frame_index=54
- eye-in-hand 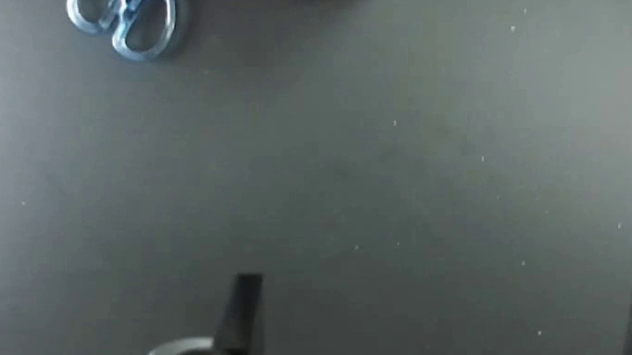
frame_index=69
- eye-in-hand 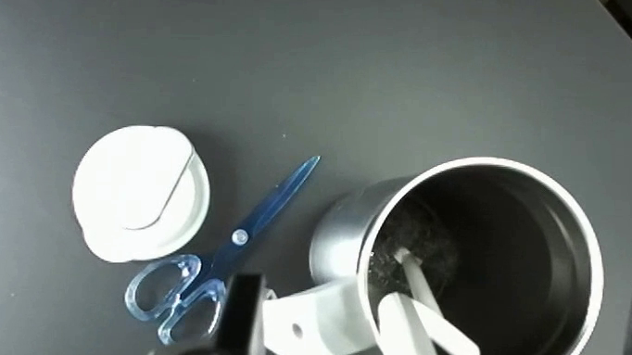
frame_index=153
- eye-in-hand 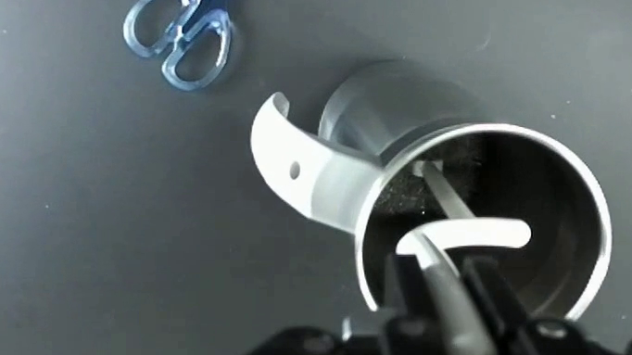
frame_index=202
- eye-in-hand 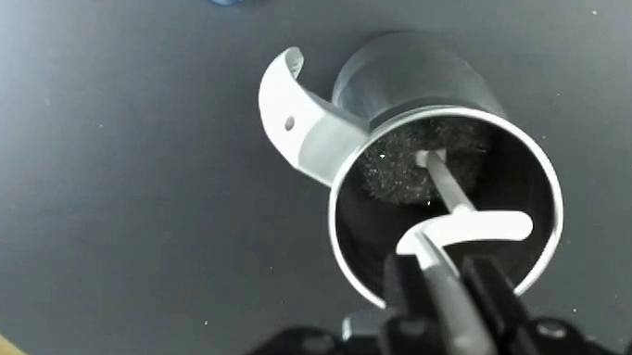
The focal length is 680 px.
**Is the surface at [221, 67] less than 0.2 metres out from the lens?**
no

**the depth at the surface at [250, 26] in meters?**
0.464 metres

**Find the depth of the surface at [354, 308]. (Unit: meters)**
0.519 metres

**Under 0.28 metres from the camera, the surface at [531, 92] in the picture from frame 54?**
no

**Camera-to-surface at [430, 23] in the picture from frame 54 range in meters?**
0.449 metres

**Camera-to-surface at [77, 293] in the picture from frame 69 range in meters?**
0.452 metres

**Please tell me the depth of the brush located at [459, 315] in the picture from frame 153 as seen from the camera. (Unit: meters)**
0.140 metres

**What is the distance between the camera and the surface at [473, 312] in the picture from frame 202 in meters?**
0.145 metres

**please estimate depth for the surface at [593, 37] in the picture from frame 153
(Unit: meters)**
0.444 metres

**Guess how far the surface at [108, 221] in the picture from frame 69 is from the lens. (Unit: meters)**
0.445 metres

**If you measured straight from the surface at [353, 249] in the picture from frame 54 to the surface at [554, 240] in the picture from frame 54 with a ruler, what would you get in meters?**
0.145 metres

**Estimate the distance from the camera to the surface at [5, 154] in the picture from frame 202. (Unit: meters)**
0.498 metres

